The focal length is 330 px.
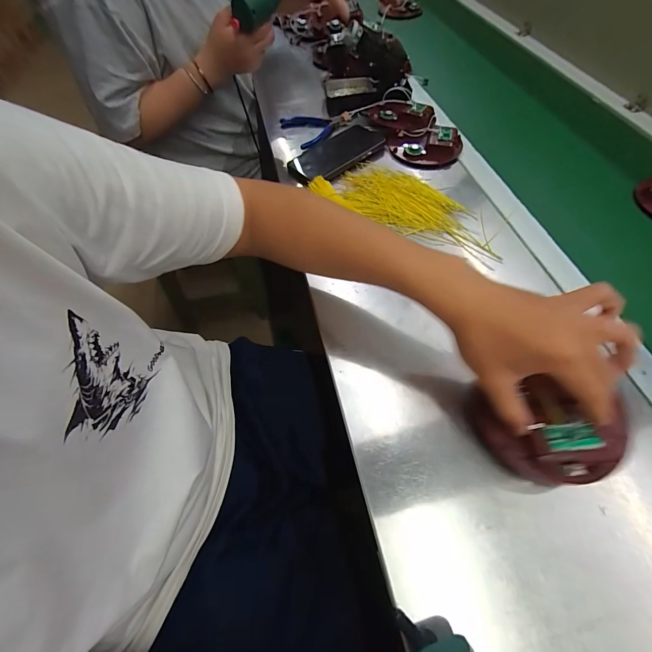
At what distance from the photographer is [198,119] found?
26.89 inches

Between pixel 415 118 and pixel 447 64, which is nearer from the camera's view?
pixel 415 118

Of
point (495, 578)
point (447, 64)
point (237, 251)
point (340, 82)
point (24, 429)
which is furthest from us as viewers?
point (447, 64)

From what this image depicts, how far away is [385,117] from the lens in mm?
593

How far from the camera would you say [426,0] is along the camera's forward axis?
102.7 cm

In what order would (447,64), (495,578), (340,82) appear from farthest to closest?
(447,64) → (340,82) → (495,578)

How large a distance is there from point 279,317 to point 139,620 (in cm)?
87.2

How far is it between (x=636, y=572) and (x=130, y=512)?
0.411 metres

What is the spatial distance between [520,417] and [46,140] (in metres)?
0.377

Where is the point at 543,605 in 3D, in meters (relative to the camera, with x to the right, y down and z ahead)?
(0.166, 0.213, 0.250)

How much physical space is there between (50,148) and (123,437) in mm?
205

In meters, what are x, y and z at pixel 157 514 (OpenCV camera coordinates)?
(-0.153, 0.172, 0.300)

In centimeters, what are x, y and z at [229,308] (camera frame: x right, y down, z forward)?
(-34.4, -6.2, 116.7)

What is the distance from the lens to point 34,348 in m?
0.191

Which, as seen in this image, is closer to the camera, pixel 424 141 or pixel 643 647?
pixel 643 647

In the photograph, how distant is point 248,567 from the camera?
43.3cm

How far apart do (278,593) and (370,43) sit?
90.1cm

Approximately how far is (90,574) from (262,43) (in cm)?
71.2

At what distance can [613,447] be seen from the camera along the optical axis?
0.265 meters

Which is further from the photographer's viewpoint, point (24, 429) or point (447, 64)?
point (447, 64)

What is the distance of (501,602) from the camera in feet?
0.831

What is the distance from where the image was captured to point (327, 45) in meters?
0.739

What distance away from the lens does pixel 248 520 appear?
0.394 m
